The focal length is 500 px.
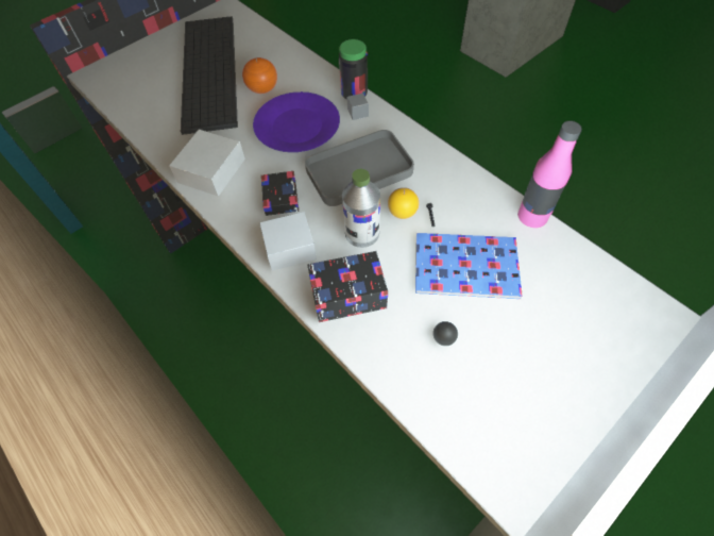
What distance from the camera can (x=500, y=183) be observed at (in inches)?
41.65

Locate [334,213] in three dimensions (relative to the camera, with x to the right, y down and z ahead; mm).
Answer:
(-47, -112, 1027)

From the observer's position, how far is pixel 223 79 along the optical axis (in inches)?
48.82

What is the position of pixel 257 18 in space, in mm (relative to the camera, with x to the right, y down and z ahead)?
(-276, -693, 1396)

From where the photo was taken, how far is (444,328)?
0.84m

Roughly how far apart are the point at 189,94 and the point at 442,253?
73.6cm

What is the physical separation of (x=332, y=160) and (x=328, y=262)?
31.2cm

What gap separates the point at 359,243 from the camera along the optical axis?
3.176 feet

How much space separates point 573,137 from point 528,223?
216 mm

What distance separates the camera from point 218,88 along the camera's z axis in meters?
1.22

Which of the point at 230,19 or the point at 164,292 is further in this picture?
the point at 164,292

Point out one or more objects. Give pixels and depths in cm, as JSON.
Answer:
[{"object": "bottle", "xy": [361, 210], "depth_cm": 88.2}, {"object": "jar", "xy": [353, 68], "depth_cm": 112.2}, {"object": "box", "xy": [288, 240], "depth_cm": 92.8}]

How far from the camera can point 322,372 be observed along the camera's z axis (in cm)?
170.0

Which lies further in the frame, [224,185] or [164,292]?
[164,292]

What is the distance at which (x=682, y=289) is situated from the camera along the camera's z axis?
6.014 feet

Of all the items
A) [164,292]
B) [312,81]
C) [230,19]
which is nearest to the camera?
[312,81]

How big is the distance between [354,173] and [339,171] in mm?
232

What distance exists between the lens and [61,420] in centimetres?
39.0
